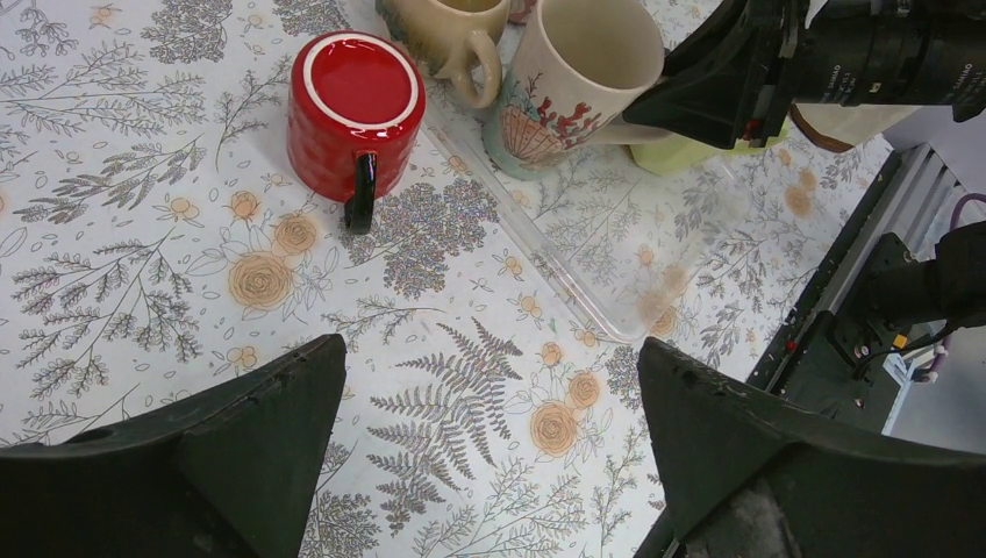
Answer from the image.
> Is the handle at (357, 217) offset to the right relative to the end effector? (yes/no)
no
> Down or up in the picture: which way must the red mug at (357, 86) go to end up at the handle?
down
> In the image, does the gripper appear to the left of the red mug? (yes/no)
no
